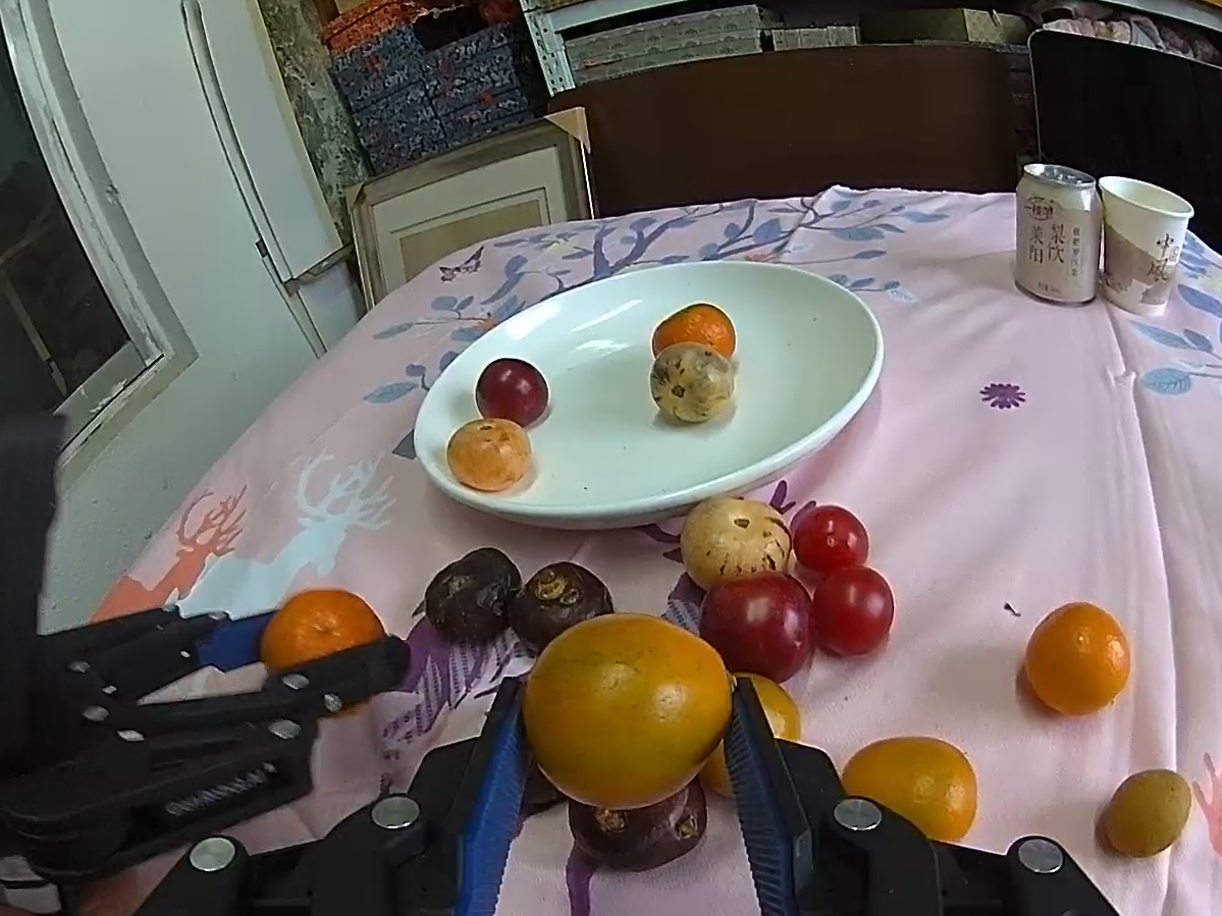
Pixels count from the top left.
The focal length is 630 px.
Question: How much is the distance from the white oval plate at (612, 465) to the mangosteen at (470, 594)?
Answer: 3.9in

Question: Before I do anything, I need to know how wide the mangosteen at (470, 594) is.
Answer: 1.6in

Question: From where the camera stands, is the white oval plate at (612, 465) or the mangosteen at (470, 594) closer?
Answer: the mangosteen

